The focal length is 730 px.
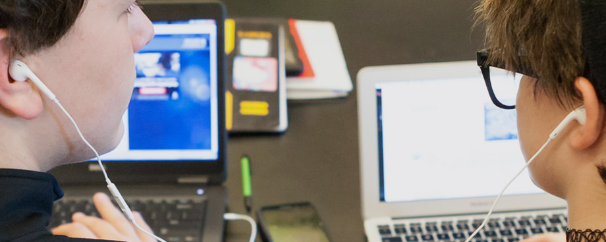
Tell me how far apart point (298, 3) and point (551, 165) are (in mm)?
1221

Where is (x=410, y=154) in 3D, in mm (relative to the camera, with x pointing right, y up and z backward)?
(171, -53, -1169)

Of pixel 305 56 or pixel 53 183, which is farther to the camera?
pixel 305 56

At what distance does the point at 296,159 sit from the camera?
4.50 ft

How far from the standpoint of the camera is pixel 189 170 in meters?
1.25

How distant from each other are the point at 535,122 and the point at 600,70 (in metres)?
0.16

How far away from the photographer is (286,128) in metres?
1.46

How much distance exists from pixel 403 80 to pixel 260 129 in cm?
38

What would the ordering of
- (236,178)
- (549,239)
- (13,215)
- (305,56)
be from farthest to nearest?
(305,56), (236,178), (549,239), (13,215)

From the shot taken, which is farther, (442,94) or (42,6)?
(442,94)

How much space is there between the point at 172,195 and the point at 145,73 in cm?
21

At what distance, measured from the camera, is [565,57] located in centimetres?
73

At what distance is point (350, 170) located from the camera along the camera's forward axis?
1.34 m

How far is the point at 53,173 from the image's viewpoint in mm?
1243

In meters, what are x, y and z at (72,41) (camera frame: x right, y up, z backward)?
(-0.23, 0.08, -0.73)

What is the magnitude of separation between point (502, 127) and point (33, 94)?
0.76 metres

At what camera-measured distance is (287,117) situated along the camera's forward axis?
1497 mm

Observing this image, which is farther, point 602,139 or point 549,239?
point 549,239

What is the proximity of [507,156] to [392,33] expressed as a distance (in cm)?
69

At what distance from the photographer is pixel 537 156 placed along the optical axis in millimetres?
834

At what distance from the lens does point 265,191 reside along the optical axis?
4.21ft

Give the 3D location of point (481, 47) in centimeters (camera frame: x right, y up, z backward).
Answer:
(41, 17, -167)

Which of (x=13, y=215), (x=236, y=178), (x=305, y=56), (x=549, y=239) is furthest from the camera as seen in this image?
(x=305, y=56)
